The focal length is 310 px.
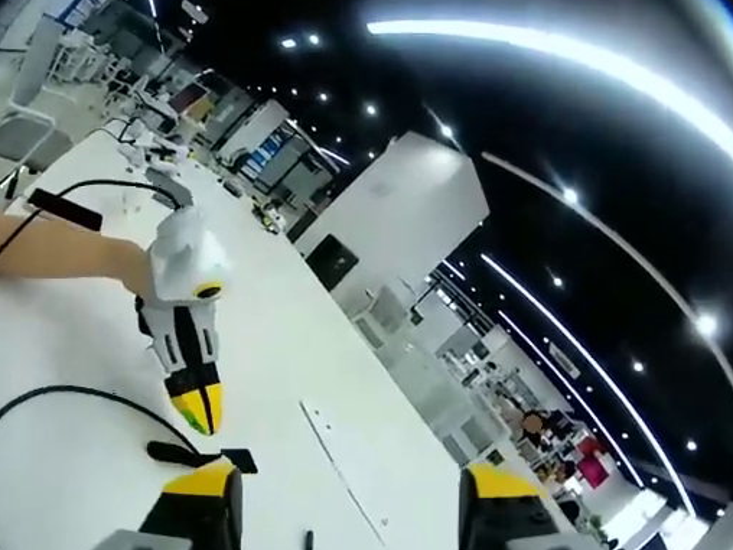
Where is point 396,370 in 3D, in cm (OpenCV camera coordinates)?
(12.4, 38.5, 119.2)

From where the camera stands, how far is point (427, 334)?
2.494 m

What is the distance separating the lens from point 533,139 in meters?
2.477

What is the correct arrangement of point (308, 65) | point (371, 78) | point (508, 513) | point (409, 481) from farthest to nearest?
point (308, 65)
point (371, 78)
point (409, 481)
point (508, 513)

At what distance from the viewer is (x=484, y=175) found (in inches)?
140.30

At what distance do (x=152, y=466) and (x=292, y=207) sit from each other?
4.733 metres

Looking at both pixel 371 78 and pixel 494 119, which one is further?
pixel 371 78

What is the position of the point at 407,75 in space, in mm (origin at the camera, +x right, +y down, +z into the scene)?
(508, -2356, 2986)

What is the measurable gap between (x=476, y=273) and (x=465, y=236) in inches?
76.96

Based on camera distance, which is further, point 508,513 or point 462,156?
point 462,156

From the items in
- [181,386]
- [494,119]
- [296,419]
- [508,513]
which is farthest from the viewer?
[494,119]

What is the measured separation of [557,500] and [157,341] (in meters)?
3.816

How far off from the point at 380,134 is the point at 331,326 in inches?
162.54

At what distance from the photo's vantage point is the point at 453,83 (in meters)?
2.637

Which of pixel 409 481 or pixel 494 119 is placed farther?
pixel 494 119

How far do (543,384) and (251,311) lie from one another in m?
5.615

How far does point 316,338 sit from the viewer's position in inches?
32.29

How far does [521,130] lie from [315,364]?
2998 mm

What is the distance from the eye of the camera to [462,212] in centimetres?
343.0

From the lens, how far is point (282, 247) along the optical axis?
1407 millimetres

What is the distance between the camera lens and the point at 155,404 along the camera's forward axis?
0.254 m

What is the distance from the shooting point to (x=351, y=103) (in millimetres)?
4178

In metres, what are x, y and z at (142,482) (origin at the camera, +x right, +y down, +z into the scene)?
(-0.201, 0.178, 0.167)
